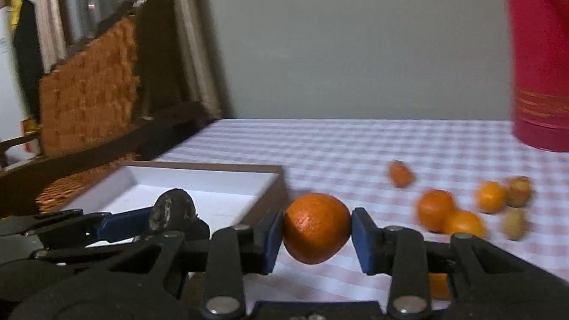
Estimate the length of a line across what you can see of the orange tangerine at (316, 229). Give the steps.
Actual size ≈ 3.2 cm
Endpoints: (315, 264), (319, 193)
Size in the image = sqrt((319 - 315)^2 + (264 - 193)^2) = 71 px
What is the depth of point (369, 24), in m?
0.574
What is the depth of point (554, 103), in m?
0.334
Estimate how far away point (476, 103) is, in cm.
52.3
